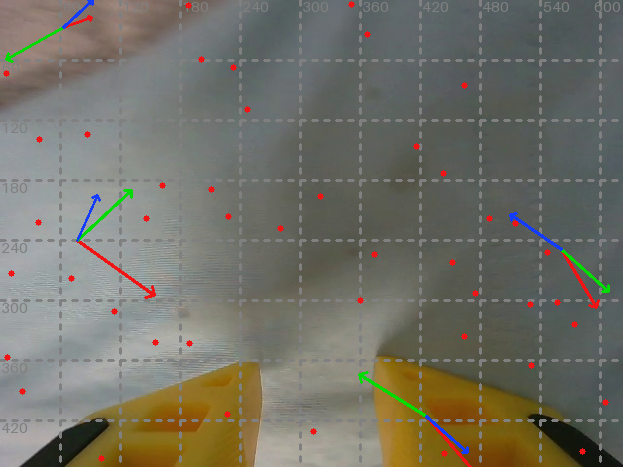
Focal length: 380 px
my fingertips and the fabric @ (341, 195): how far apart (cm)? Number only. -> 5
